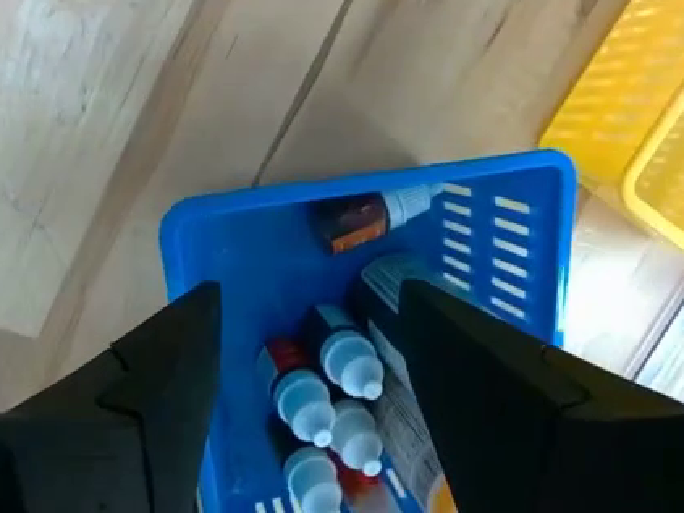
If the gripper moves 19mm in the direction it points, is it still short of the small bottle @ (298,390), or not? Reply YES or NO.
YES.
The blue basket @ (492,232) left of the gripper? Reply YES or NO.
NO.
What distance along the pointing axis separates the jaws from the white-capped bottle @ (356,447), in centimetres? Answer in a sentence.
Along where the gripper points, the separation between its tips and the white-capped bottle @ (356,447) is 3.5cm.
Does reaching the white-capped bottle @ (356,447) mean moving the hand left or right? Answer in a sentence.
The side of the gripper that the white-capped bottle @ (356,447) is on is the right.
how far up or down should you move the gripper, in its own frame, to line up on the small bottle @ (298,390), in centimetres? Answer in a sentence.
The up/down move of the end effector in its own frame that lines it up with the small bottle @ (298,390) is 5.5cm down.
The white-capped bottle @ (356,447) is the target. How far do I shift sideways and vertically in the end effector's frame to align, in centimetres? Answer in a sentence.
The sideways and vertical offset from the gripper's axis to the white-capped bottle @ (356,447) is 1.7cm to the right and 7.0cm down.
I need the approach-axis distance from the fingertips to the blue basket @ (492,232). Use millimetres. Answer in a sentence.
Ignoring sideways offset, the blue basket @ (492,232) is ahead of the fingertips along the approach axis by 65mm.
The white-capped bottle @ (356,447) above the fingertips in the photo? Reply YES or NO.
NO.
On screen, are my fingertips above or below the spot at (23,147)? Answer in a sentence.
In the frame, the fingertips are below the spot at (23,147).
